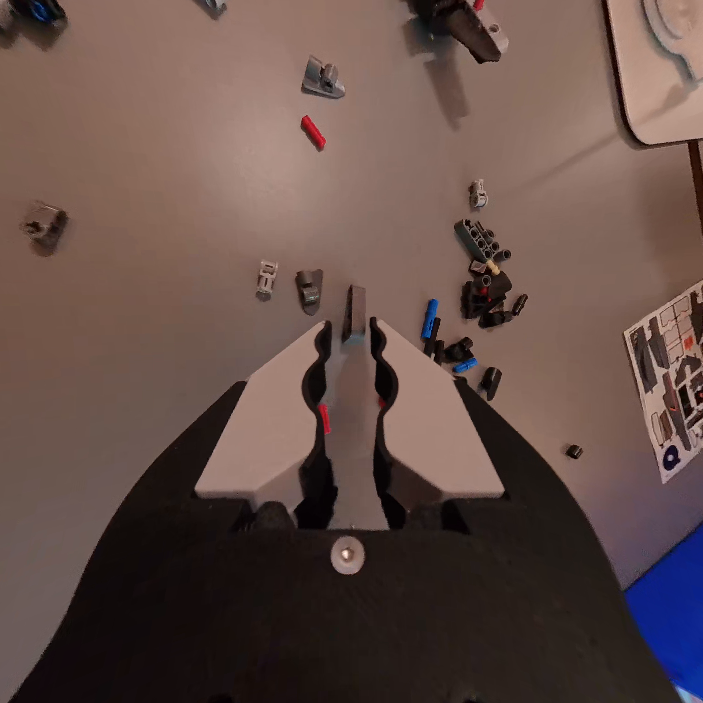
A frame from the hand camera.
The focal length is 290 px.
[request] From the camera's point of view, is the dark grey block at <353, 315> or the sticker sheet at <669, 380> farther away?
[reply] The sticker sheet.
[request] How far does the spot at <413, 512> lie from the point of view of this shot?
[reply] 5.9 centimetres.
[request] Which of the spot at <110, 112> or the spot at <461, 417> is the shorter distance from the camera?
[reply] The spot at <461, 417>.
[request] depth of the spot at <6, 554>
[reply] 11.5 centimetres.
